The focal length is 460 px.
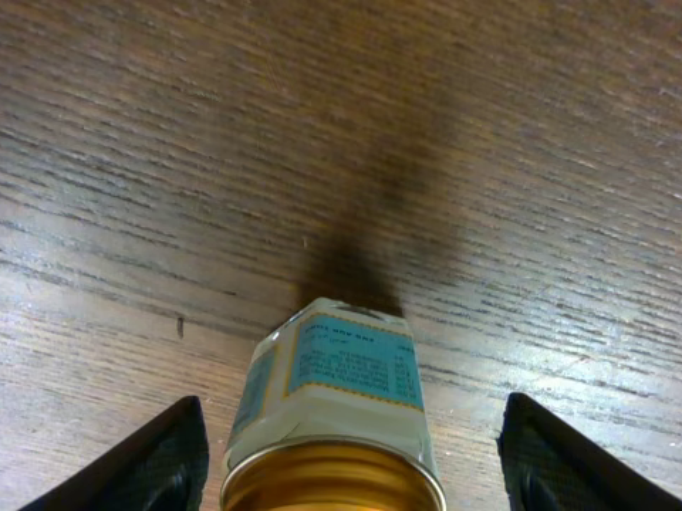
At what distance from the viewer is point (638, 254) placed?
103 millimetres

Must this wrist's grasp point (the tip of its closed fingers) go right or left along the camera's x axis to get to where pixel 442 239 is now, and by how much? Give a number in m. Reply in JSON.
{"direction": "right", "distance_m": 0.021}

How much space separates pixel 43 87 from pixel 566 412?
0.149m

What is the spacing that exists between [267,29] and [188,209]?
0.137 feet

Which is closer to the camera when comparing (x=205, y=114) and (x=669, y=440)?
(x=205, y=114)

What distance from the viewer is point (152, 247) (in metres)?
0.108

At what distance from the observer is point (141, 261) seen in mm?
110

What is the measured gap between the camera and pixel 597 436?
0.131 metres

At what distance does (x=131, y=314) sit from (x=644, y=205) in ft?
0.404

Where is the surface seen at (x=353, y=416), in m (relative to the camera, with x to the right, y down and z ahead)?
(0.002, 0.027, 0.078)

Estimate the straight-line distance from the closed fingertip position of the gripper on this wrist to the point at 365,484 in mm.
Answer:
27

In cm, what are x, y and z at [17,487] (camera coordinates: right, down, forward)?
(-10.5, 7.6, 15.2)

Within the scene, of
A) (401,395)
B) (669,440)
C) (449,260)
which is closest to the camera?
(401,395)

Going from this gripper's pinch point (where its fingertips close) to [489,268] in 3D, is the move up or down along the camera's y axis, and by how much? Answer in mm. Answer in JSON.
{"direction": "up", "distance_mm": 31}

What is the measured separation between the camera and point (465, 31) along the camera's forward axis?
84 millimetres

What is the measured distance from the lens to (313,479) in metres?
0.069

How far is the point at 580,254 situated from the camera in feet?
0.341

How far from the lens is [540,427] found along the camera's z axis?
0.076m

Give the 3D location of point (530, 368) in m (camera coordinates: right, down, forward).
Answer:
(0.050, 0.030, 0.120)

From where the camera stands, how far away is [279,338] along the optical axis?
105 mm

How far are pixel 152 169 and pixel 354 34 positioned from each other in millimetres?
50

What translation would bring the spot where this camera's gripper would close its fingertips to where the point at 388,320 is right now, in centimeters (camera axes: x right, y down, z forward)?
(0.9, -1.9, 1.2)

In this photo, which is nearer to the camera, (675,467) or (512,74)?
(512,74)

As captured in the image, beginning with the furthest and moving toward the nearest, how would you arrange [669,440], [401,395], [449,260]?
1. [669,440]
2. [449,260]
3. [401,395]

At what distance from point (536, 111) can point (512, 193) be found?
17 millimetres

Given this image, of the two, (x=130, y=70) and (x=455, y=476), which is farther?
(x=455, y=476)
